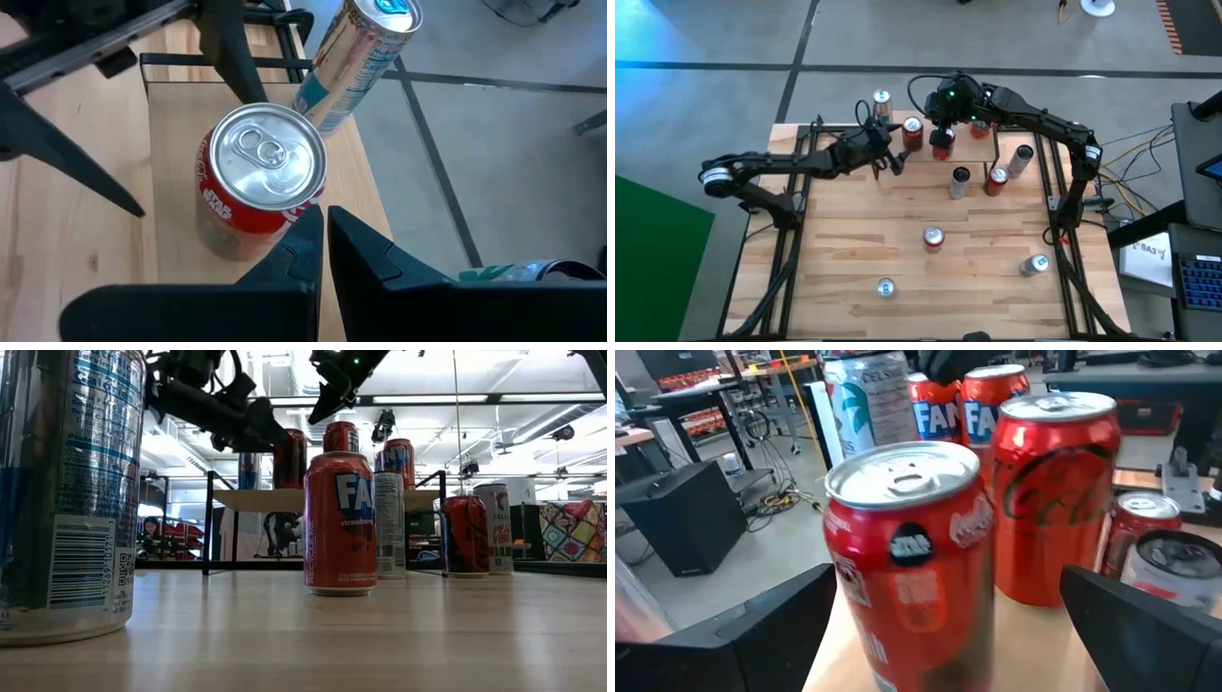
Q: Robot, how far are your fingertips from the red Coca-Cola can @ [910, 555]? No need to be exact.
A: 21 millimetres.
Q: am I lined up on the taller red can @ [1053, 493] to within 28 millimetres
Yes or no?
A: No
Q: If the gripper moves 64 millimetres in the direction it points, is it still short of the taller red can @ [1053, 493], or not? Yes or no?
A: No
